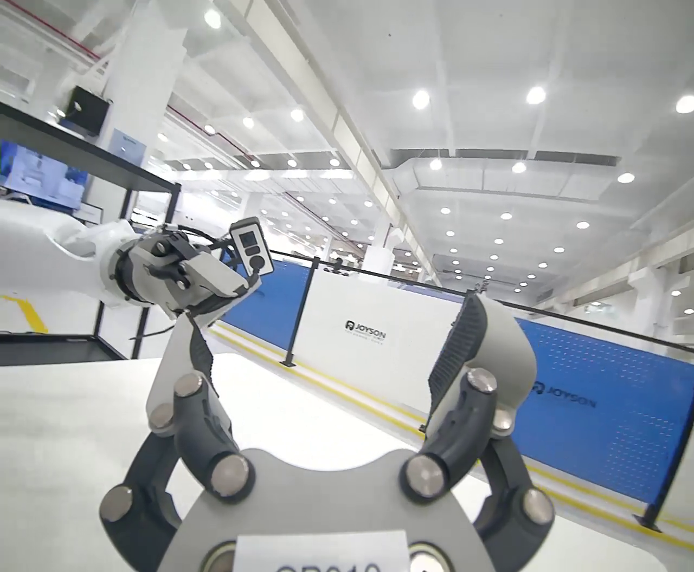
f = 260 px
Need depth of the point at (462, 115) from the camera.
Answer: Approximately 13.0 feet.
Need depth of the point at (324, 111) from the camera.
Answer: Approximately 12.1 feet.
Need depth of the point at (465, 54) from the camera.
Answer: Approximately 10.1 feet.
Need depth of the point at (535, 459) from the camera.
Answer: Approximately 5.0 feet.
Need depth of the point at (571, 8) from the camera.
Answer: Approximately 7.2 feet.
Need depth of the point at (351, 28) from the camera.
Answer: Approximately 10.1 feet.
